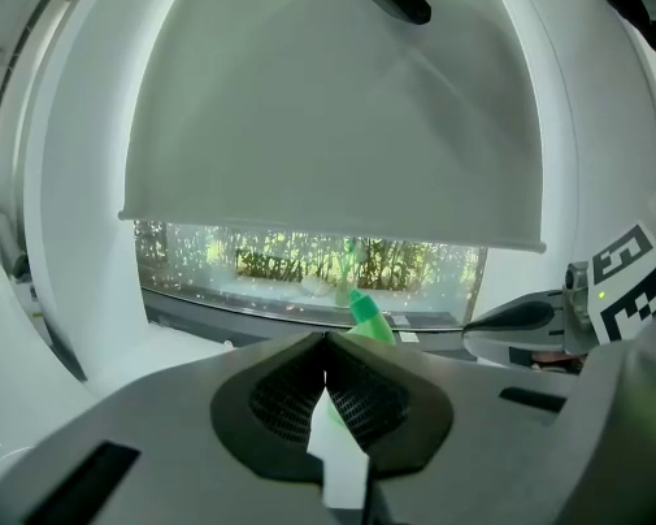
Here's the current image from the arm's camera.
Q1. Has the cleaner bottle located at 366,313 got more than 10 centimeters of space between it and the camera?
A1. Yes

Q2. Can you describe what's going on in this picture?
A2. A gripper with black fingers faces a window with a mostly lowered blind, with a green-topped object just beyond the gripper and greenery visible outside.

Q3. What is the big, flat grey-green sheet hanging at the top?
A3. A roller blind

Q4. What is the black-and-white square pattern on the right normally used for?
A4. Helping cameras track position

